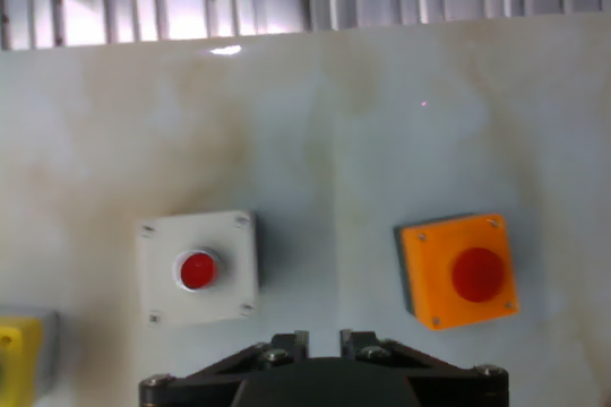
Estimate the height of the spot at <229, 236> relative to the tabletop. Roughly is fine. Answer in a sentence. Its height is 82 mm.
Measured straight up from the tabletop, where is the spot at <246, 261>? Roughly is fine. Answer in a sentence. Its height is 82 mm.
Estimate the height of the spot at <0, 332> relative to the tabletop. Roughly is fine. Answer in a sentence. It's 66 mm up.
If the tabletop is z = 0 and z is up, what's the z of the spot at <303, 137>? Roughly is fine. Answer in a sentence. Its height is 0 mm.
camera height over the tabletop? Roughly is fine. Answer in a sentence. It's 431 mm up.
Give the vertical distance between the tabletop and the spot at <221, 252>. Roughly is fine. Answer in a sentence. It's 83 mm up.
